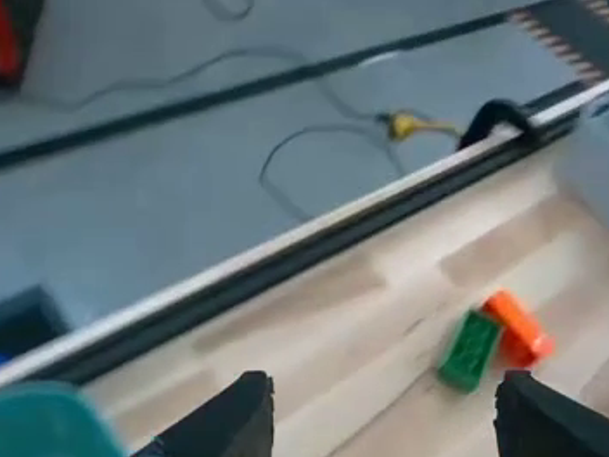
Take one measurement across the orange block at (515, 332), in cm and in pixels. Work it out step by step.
Real span: about 6.2 cm
Opposite edges: (488, 298), (537, 358)
Span in pixels = sqrt((537 - 488)^2 + (358 - 298)^2) = 77 px
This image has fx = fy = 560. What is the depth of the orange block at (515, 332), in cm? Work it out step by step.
Distance from the camera = focal length * real span / span in pixels = 560 * 6.2 / 77 = 45.1 cm
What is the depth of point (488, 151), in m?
0.60
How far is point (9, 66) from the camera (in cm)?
158.1
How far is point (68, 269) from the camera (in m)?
1.38
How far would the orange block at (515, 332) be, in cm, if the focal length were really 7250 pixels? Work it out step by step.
Distance from the camera = focal length * real span / span in pixels = 7250 * 6.2 / 77 = 583.8 cm
